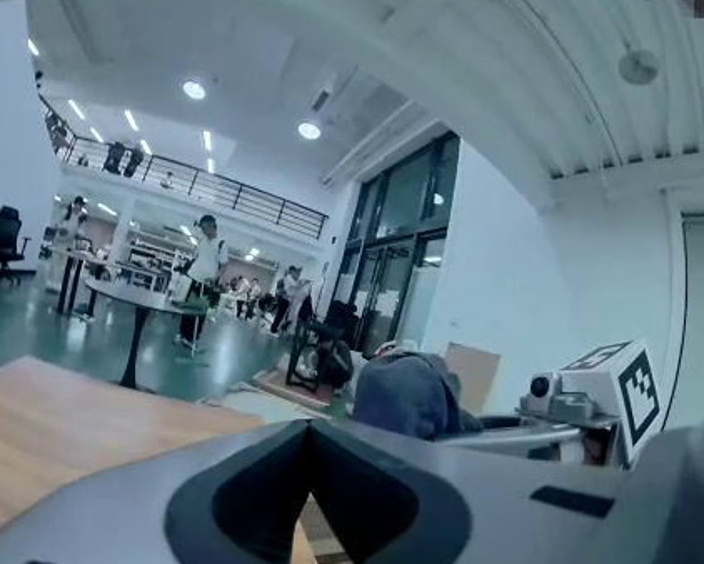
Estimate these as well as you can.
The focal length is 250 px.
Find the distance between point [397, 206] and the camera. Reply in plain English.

Looks like 5.18 m.

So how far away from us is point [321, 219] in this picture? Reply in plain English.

I'd estimate 6.83 m.

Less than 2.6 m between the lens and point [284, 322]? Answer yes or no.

no

